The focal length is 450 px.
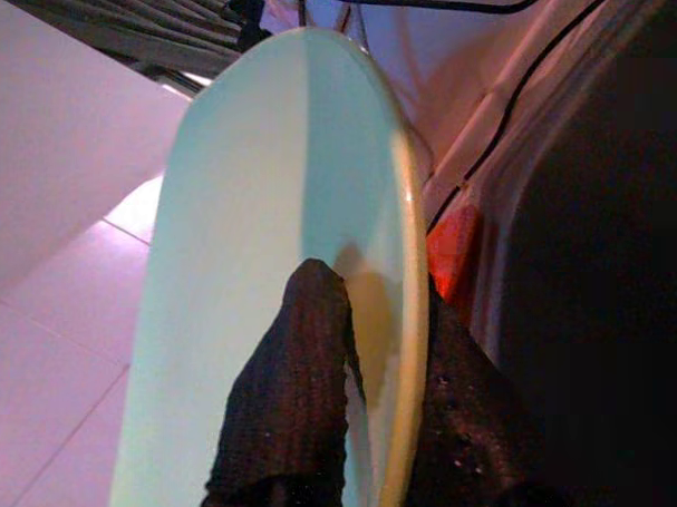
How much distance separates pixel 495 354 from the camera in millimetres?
263

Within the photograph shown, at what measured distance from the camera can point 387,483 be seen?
2.50 inches

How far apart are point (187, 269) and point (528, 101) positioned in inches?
14.20

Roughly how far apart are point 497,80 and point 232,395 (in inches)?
17.97

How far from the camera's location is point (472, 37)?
1.392 ft

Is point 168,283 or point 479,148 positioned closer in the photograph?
point 168,283

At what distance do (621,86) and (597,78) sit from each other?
0.02 m

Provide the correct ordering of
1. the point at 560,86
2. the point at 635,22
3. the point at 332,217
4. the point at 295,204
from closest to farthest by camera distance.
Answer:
the point at 332,217 < the point at 295,204 < the point at 635,22 < the point at 560,86

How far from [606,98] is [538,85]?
0.09 metres

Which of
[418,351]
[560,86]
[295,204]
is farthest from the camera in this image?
[560,86]

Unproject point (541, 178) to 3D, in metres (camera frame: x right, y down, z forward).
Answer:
(0.162, -0.060, 0.354)

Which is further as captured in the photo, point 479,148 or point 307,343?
point 479,148

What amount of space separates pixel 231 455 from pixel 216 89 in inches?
6.74

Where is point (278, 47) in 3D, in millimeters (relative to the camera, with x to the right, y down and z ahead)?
(-21, -72, 152)

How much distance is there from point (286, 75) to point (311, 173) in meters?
0.04

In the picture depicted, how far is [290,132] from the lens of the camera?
0.500 feet

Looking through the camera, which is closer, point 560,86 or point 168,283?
point 168,283

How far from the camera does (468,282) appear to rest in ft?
1.10

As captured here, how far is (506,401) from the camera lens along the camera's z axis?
61 millimetres

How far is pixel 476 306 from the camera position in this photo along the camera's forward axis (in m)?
0.31

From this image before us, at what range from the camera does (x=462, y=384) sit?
0.206 ft

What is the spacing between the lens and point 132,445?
0.22 m

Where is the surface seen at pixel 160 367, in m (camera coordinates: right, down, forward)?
(-0.089, 0.057, 0.219)
